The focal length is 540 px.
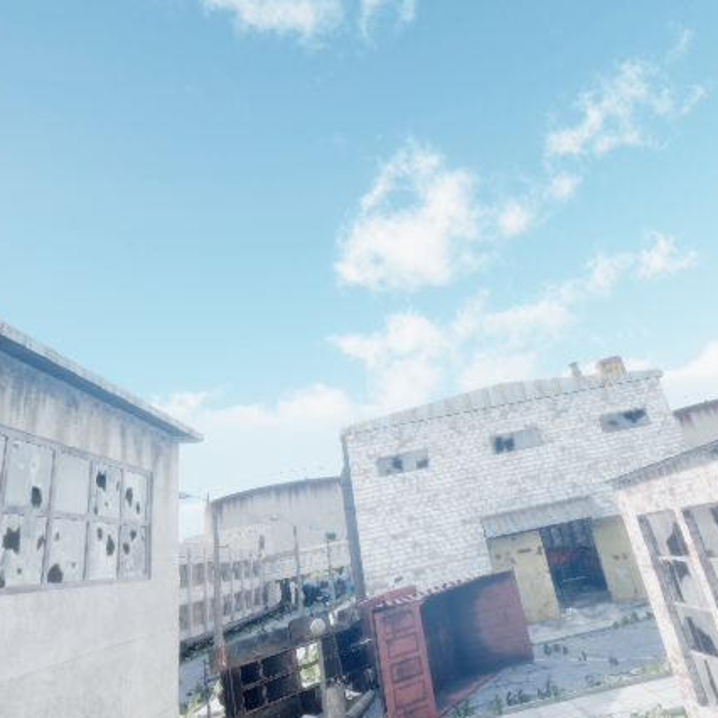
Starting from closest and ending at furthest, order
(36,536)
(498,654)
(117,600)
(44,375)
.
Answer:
(44,375)
(117,600)
(36,536)
(498,654)

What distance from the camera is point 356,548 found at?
116 ft

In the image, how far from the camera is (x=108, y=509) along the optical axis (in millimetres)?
13582

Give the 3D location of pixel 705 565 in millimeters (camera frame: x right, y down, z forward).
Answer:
(5593, 3284, 8522)

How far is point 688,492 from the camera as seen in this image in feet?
27.7

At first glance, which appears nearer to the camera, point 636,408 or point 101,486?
point 101,486

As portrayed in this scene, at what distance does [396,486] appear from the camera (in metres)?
30.2

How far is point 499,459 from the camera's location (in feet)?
98.5

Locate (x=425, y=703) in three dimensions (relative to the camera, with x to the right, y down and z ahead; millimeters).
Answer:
(1967, 9275, 15773)

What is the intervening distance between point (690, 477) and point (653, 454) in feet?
78.8

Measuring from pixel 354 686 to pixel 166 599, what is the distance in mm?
13573

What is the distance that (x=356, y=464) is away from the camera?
3079cm

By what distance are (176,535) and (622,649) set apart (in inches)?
639

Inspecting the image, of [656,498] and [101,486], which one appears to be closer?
[656,498]

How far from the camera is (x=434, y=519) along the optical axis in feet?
96.6

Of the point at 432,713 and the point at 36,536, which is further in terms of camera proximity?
the point at 432,713

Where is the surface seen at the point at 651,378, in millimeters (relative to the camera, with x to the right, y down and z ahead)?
(17430, 1125, 30538)

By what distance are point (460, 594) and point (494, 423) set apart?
11.0 meters

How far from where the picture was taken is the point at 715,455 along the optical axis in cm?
746

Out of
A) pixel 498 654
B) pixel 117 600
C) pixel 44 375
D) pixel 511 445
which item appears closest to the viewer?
pixel 44 375

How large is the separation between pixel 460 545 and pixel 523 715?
13.6m

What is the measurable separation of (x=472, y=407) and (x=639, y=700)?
694 inches

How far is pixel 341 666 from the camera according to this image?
72.2 ft
